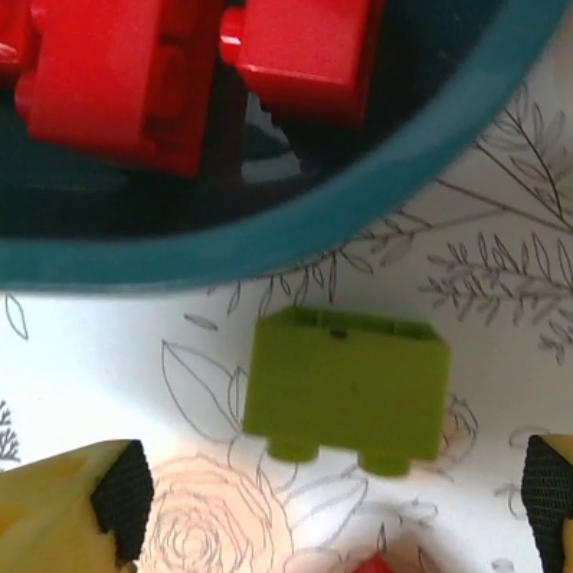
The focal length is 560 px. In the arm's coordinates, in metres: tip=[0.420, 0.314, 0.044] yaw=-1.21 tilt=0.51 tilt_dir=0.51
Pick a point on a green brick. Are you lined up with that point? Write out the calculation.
Green brick: pixel (347, 380)
Going straight down, the gripper lands at: (338, 464)
Gap right in the picture ≈ 0.002 m
Gap up in the picture ≈ 0.015 m
Picture right, in the arm's axes = (cos(yaw), sin(yaw)) = (cos(-1.21), sin(-1.21)) = (0.353, -0.936)
Picture up, in the arm's axes = (-sin(yaw), cos(yaw)) = (0.936, 0.353)
Move = gap right × picture right + gap up × picture up = 0.002 × (0.353, -0.936) + 0.015 × (0.936, 0.353) = (0.015, 0.003) m
Target = tip + move = (0.420, 0.314) + (0.015, 0.003) = (0.435, 0.317) m
Length of the move = √(0.015² + 0.003²) = 0.015 m
Lined up (within 0.02 m)? 0.015 < 0.02, so yes
